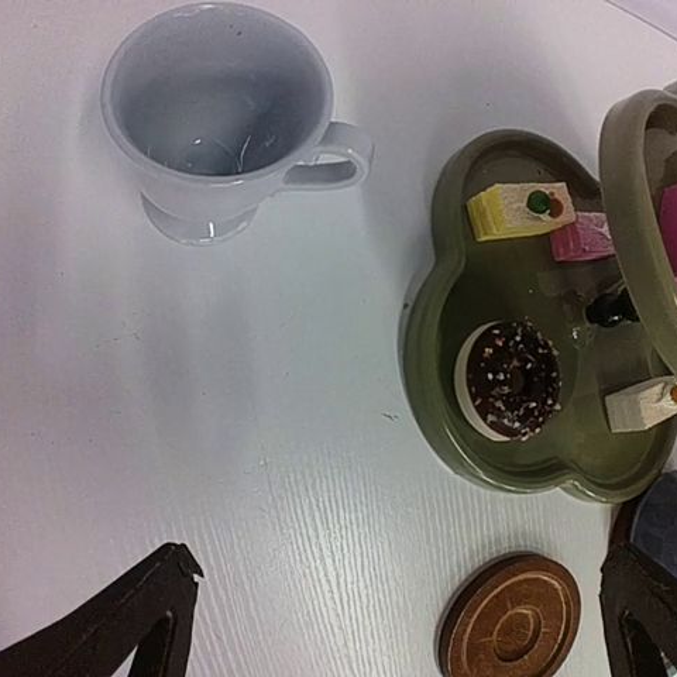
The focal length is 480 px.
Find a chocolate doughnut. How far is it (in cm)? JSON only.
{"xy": [514, 378], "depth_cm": 25.8}
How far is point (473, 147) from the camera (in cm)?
29.8
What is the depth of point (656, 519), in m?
0.301
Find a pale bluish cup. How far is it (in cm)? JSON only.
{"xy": [224, 114], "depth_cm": 20.1}
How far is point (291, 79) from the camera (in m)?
0.176
